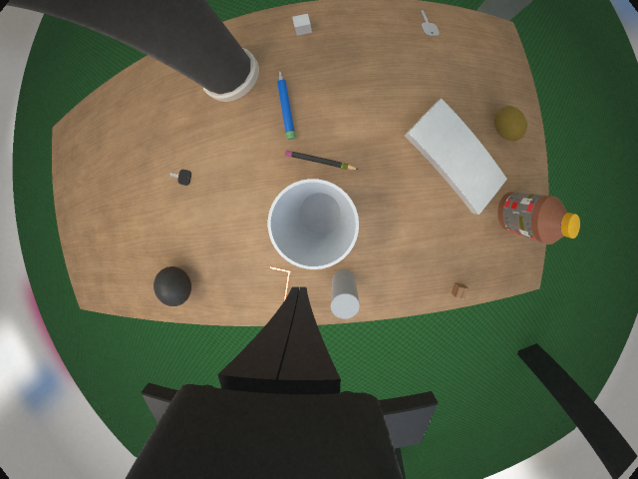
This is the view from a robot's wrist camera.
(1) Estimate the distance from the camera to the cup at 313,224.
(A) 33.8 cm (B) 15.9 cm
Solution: (A) 33.8 cm
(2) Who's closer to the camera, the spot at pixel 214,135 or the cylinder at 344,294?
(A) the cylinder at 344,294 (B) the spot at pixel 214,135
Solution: (A) the cylinder at 344,294
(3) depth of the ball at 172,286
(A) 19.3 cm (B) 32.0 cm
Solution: (B) 32.0 cm
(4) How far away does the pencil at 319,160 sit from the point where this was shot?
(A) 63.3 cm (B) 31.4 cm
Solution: (B) 31.4 cm
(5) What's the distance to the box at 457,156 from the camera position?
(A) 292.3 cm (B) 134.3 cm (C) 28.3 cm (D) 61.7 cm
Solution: (C) 28.3 cm
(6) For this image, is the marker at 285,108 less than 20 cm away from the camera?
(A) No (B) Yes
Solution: (A) No
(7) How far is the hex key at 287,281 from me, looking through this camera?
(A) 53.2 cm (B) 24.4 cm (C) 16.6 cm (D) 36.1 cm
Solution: (D) 36.1 cm
